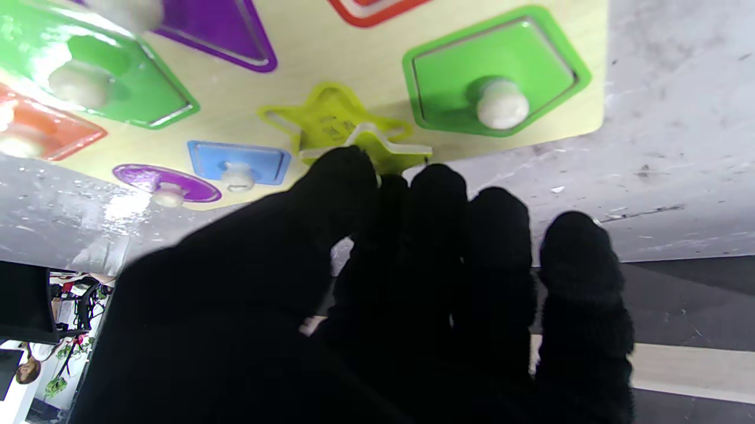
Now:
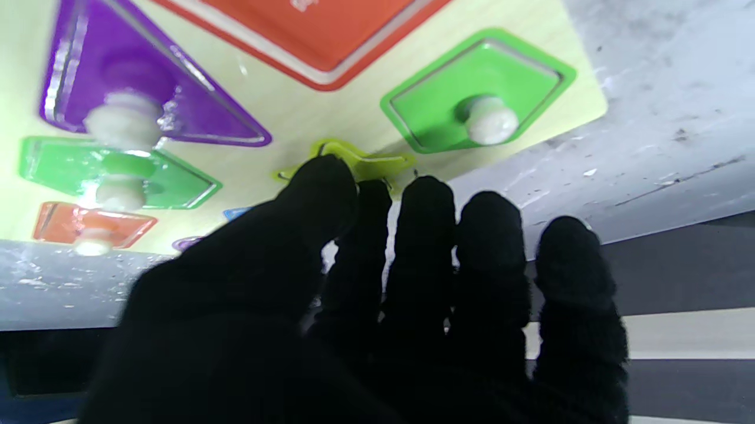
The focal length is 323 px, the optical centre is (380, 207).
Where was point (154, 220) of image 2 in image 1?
[103, 133]
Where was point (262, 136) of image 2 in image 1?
[266, 60]
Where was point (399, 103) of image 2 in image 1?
[420, 63]
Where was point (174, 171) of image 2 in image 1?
[151, 76]
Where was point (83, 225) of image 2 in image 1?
[12, 117]
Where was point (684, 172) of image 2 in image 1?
[632, 209]
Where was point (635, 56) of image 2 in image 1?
[640, 80]
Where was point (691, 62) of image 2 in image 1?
[681, 100]
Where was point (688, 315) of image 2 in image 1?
hidden
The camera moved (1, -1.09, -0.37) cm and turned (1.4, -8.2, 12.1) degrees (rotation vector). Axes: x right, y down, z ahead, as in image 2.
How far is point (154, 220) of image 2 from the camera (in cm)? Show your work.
In image 1: (103, 133)
Lens distortion: small
Without the rotation = (103, 133) rotated by (-1.4, 8.2, -12.1) degrees = (168, 197)
Shift in y = 197 - 220 = -23 px
Pixels from centre = 197 - 207 = -10 px
Depth = (focal length * move down - pixels from centre * move ahead) / shift = (323 * (-1.09) - (-10) * (-0.37)) / (-23) = (-352.07 - 3.7) / (-23) = -355.77 / (-23) = 15.5 cm
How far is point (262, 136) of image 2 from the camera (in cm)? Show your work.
In image 1: (266, 60)
Lens distortion: small
Without the rotation = (266, 60) rotated by (-1.4, 8.2, -12.1) degrees = (291, 96)
Shift in y = 96 - 136 = -40 px
Pixels from centre = 96 - 207 = -111 px
Depth = (focal length * move down - pixels from centre * move ahead) / shift = (323 * (-1.09) - (-111) * (-0.37)) / (-40) = (-352.07 - 41.07) / (-40) = -393.14 / (-40) = 9.8 cm
